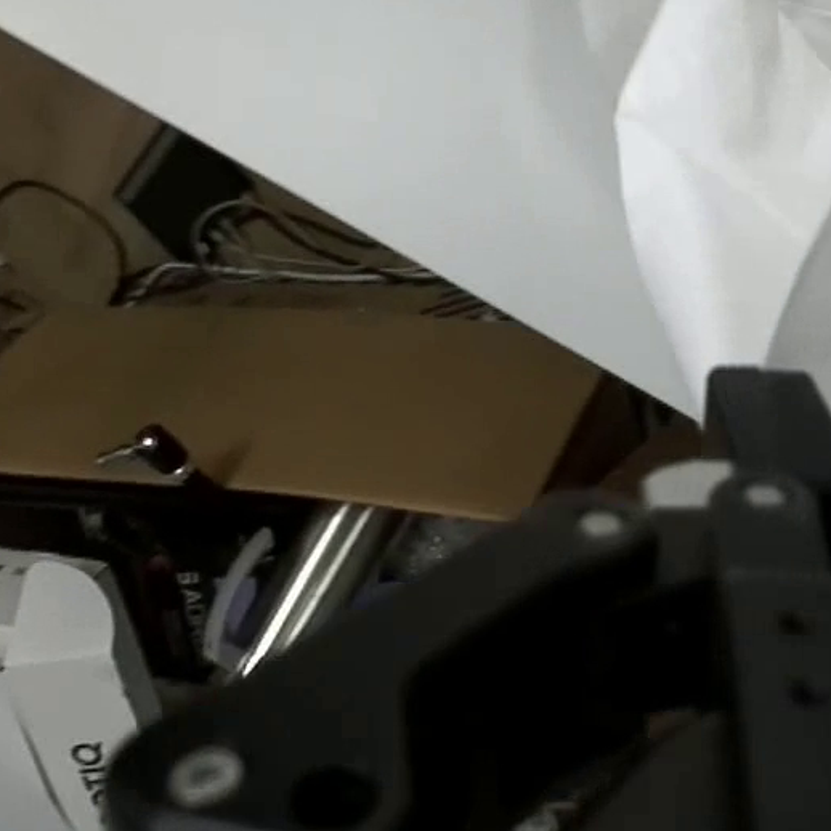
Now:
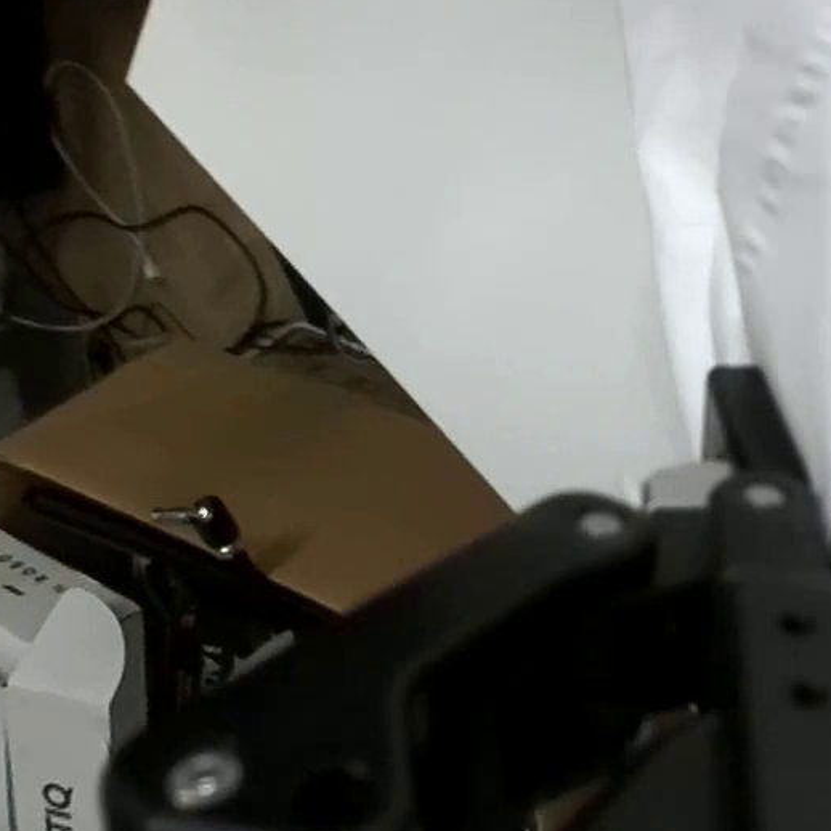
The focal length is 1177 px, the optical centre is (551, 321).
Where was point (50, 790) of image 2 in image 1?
[79, 750]
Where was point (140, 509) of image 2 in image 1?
[79, 464]
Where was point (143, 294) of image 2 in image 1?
out of view
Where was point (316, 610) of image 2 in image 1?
[283, 504]
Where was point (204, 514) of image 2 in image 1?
[149, 443]
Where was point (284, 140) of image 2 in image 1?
[149, 15]
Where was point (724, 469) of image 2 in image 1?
on the gripper
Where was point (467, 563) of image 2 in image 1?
on the gripper
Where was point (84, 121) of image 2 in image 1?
out of view
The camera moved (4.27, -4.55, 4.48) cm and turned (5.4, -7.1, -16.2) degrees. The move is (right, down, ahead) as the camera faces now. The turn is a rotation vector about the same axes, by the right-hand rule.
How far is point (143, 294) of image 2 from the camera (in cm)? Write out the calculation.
In image 1: out of view, so can't triangulate
Depth by eye ≈ 186.8 cm
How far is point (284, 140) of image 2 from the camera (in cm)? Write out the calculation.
In image 1: (149, 15)
Lens distortion: small
Corrected for the turn = (149, 15) rotated by (-5.4, 7.1, 16.2) degrees = (391, 62)
Disparity in x = 391 − 284 = 107 px
Pixels from centre = 391 − 551 = -160 px
Depth = (focal length × move right − pixels from centre × move ahead) ÷ disparity = (1177 × 4.27 − (-160) × 4.48) ÷ 107 = (5025.79 − (-716.8)) ÷ 107 = 5742.59 ÷ 107 = 53.7 cm
